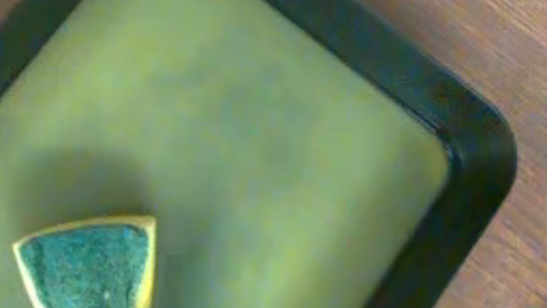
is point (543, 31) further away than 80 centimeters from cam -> no
